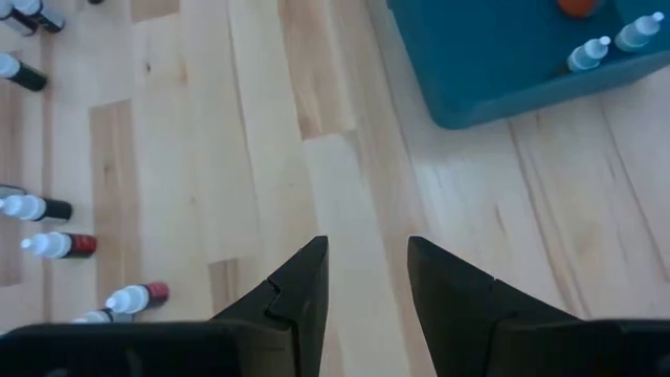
**If tape were laid horizontally from the left edge of the picture, which would it reach only using more tape, the small bottle at x=133, y=298 or the tiny bottle at x=17, y=71?
1. the small bottle 2. the tiny bottle**
1

**If the robot must leave behind whichever item appears nearer the top of the photo, which of the tiny bottle at x=17, y=71 or the small bottle at x=133, y=298 does it take?
1. the small bottle 2. the tiny bottle**
1

**If x runs from the photo's left edge rightward, is the small bottle at x=133, y=298's x minus the tiny bottle at x=17, y=71's x positive?
1. no 2. yes**
2

**Reading the photo as a north-up map, which of the small bottle at x=133, y=298 or the tiny bottle at x=17, y=71 would you reach first when walking in from its northern edge?
1. the tiny bottle 2. the small bottle**
1

